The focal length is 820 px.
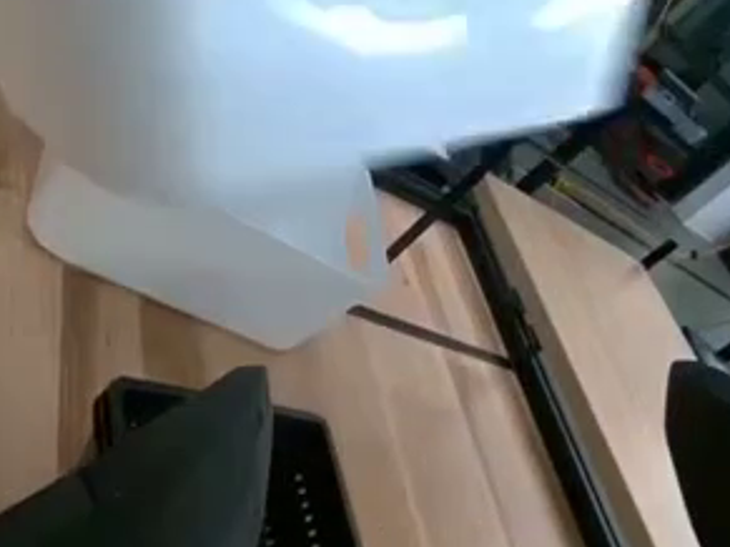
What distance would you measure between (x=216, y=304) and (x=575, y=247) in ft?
0.809

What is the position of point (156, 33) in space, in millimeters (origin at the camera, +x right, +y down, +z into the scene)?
(-44, -51, 172)

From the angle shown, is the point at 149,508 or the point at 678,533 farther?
the point at 678,533

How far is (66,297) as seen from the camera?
0.425 m

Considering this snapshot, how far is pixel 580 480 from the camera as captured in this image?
63.9cm

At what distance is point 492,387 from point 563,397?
24.8 cm

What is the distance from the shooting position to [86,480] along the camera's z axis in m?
0.072

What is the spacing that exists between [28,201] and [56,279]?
0.052 metres

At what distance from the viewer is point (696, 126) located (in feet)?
10.761

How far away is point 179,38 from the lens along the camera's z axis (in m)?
0.173

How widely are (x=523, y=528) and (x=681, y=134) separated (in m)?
3.058

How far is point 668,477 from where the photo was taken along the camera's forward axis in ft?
1.374

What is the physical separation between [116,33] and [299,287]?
30.5 cm

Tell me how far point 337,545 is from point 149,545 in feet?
1.004

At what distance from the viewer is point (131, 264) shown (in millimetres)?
444

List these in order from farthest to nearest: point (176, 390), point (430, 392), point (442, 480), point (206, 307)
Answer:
point (430, 392) → point (442, 480) → point (206, 307) → point (176, 390)

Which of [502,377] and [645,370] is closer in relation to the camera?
[645,370]

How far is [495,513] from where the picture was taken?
0.560 m

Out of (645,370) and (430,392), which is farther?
(430,392)

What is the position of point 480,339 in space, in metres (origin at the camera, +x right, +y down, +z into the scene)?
(0.102, 0.058, 0.710)

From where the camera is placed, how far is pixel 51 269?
42.9cm

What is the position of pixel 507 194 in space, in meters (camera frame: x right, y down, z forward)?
(0.095, -0.052, 0.533)

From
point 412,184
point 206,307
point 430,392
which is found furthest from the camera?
point 412,184
